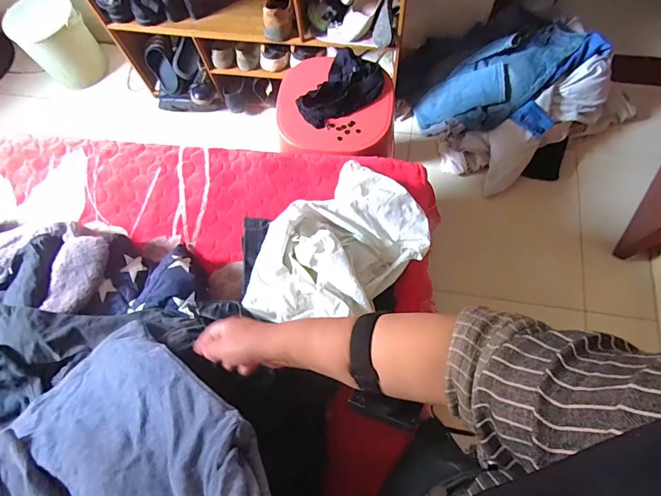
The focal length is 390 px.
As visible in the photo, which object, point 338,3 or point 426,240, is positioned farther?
point 338,3

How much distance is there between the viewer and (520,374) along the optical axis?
0.229 m

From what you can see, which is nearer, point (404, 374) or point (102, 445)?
point (404, 374)

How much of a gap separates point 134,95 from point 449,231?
55.73 inches

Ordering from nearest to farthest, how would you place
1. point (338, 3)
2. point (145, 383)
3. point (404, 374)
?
point (404, 374) < point (145, 383) < point (338, 3)

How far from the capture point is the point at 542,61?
1236 mm

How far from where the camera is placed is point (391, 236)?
80.8 centimetres

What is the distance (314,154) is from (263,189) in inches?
5.73

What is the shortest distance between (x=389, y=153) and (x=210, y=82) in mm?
867

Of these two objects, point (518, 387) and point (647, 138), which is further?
point (647, 138)

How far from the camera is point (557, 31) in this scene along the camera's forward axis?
50.75 inches

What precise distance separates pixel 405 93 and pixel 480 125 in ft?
1.215

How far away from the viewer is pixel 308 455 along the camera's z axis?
26.71 inches

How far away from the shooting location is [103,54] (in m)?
1.737

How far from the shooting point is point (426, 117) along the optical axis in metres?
1.462

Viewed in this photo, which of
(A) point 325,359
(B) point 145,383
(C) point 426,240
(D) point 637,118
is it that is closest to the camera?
(A) point 325,359

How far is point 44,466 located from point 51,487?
27 mm

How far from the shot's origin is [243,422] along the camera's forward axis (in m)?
0.447

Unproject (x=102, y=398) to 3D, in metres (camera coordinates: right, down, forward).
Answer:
(-0.323, 0.214, 0.564)

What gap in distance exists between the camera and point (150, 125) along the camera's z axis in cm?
148.5

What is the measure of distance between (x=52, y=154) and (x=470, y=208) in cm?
128.3

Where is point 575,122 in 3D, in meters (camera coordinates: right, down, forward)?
(0.833, -0.425, 1.307)

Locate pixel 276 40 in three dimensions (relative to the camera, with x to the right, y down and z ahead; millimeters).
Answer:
(-168, -657, 1241)
